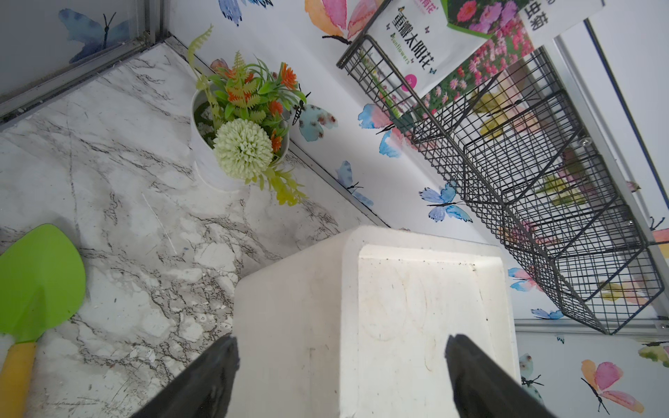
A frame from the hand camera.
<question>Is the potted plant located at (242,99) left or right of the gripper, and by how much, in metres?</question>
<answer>0.111 to the left</answer>
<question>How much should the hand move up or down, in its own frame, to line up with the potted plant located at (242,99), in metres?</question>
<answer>0.076 up</answer>
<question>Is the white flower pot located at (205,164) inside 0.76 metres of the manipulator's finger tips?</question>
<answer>Yes.</answer>
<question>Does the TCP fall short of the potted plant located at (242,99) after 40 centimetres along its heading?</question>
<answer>No.</answer>
